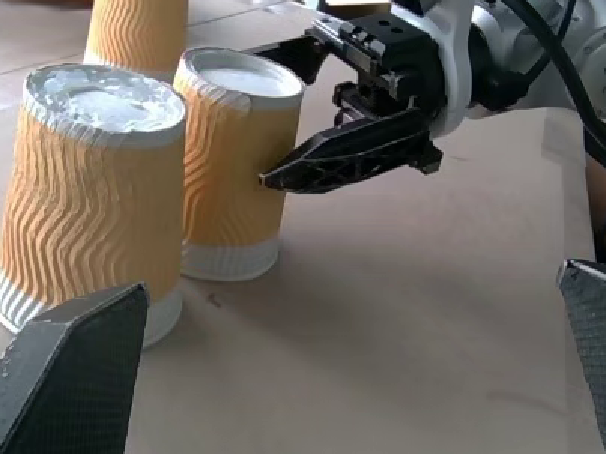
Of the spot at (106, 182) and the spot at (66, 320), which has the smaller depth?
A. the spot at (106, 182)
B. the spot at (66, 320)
B. the spot at (66, 320)
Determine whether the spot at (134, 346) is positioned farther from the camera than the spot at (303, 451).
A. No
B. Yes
A. No
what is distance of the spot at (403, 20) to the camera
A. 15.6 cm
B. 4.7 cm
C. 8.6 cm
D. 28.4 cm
D. 28.4 cm
